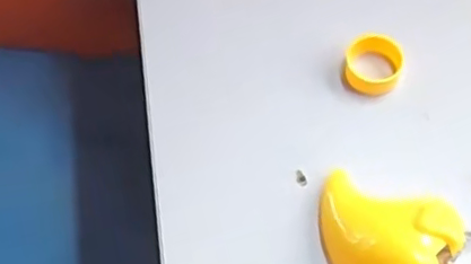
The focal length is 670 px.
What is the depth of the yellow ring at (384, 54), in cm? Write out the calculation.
Edges: (372, 33), (372, 97)
Real size ≈ 2.9 cm
Apparent size = 97 - 33 = 64 px
Distance = focal length · real size / apparent size = 670 · 2.9 / 64 = 30.4 cm
